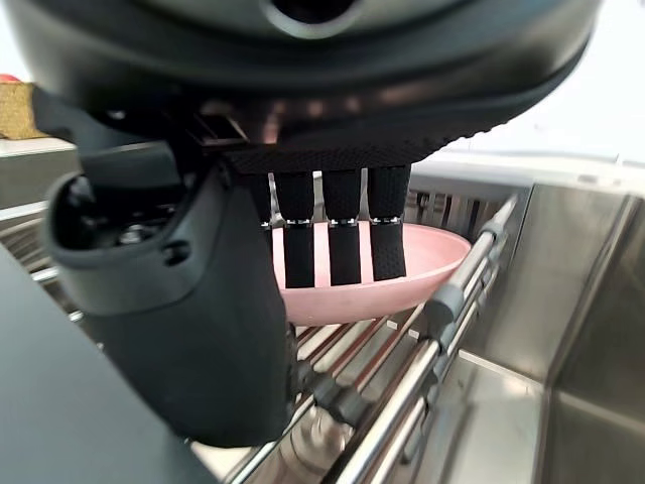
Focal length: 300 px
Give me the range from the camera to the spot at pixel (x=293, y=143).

6.0 centimeters

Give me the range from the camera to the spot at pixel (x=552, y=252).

24.9 centimeters

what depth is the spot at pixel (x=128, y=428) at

6.9 centimeters

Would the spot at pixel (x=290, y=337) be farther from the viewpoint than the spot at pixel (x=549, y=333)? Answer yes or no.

no

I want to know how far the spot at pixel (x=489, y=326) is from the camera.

30.7 centimeters

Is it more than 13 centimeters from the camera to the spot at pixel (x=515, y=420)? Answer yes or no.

yes

